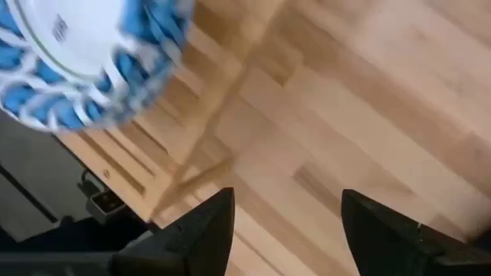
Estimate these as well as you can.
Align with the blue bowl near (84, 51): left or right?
left

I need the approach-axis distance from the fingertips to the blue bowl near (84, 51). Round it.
0.13 m

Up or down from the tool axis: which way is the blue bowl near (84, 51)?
up

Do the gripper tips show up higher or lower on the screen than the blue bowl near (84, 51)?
lower

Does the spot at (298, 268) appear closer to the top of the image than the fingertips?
no

